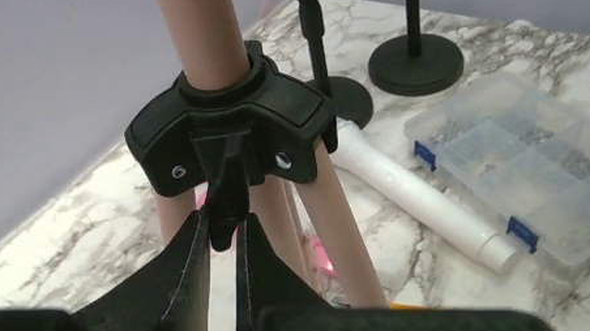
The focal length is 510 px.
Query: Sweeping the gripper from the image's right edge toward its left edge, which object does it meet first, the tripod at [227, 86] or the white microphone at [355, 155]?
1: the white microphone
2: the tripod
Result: 1: the white microphone
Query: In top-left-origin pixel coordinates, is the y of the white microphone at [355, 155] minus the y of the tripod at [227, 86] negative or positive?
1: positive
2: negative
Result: 1: positive
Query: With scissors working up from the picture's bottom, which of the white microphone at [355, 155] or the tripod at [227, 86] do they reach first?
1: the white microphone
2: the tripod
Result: 1: the white microphone
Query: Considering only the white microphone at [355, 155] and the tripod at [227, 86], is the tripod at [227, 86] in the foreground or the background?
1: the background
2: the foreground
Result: 2: the foreground
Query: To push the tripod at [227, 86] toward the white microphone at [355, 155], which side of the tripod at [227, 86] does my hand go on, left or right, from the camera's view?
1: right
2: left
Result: 2: left
